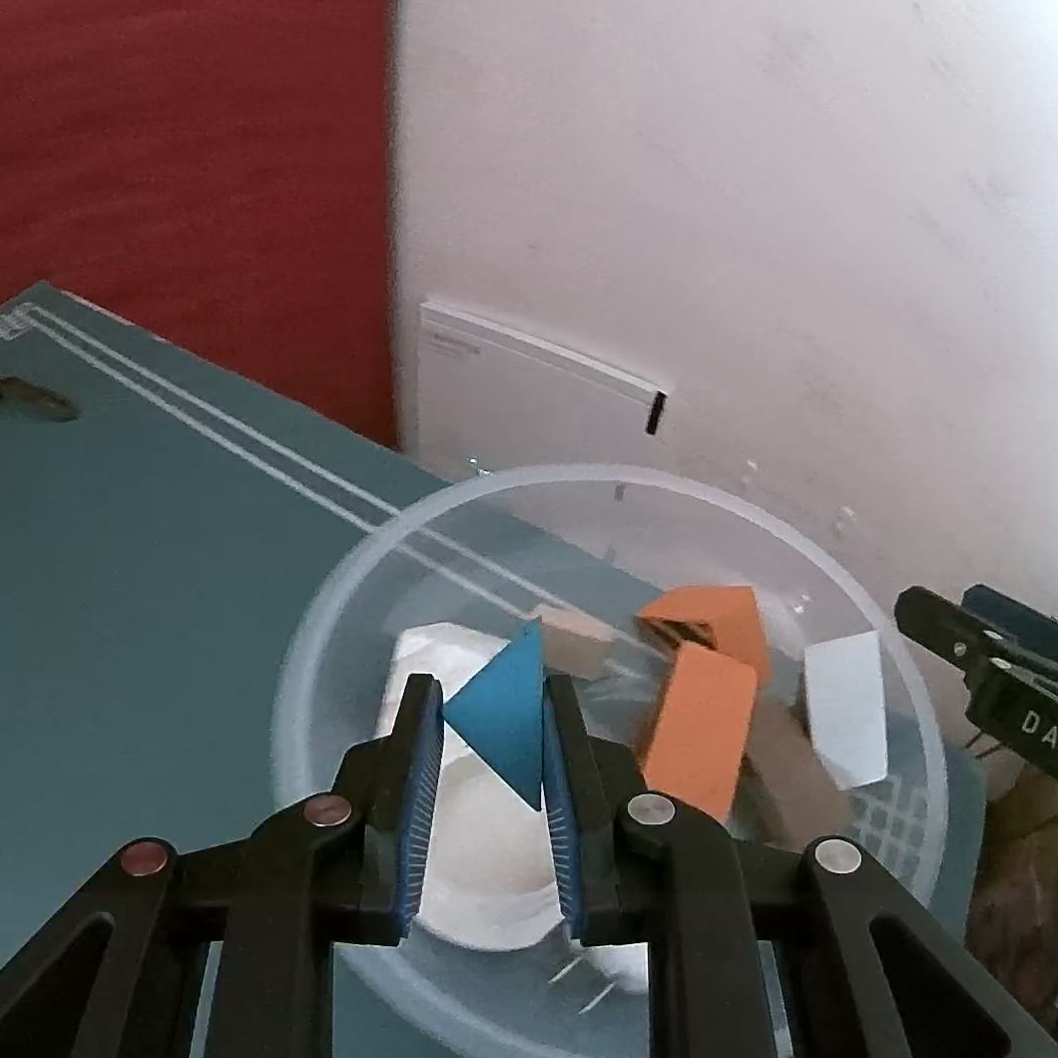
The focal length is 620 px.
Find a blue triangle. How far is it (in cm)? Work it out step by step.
Pixel: (494, 711)
Edge pixels: (443, 716), (541, 716)
Size in pixels = 541 - 443 = 98 px
Actual size ≈ 1.7 cm
Distance from the camera = focal length · actual size / size in pixels = 620 · 1.7 / 98 = 10.8 cm
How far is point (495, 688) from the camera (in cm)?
10.8
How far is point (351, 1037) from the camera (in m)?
0.125
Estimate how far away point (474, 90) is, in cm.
64.9
